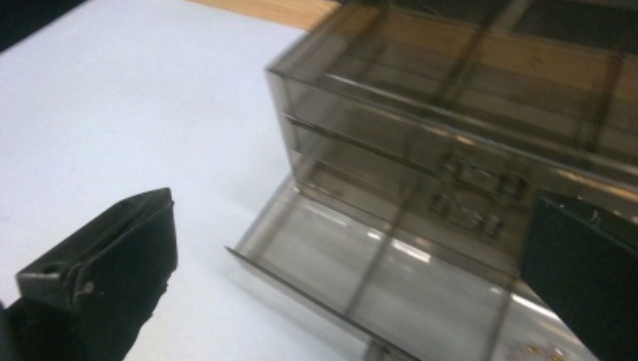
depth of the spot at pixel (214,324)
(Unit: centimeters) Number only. 21.3
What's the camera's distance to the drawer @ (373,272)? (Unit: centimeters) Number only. 22.0
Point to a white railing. no white railing in view
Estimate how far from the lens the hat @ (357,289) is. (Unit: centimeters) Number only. not visible
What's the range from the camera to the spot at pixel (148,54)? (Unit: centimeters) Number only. 40.3
